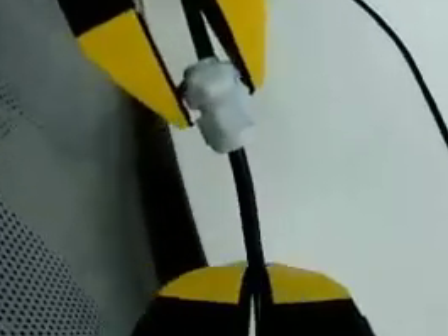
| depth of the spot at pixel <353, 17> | 381 millimeters. |
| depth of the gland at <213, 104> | 117 millimeters. |
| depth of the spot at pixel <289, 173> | 270 millimeters. |
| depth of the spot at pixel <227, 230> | 243 millimeters. |
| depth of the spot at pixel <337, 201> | 264 millimeters. |
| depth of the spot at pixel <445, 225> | 265 millimeters. |
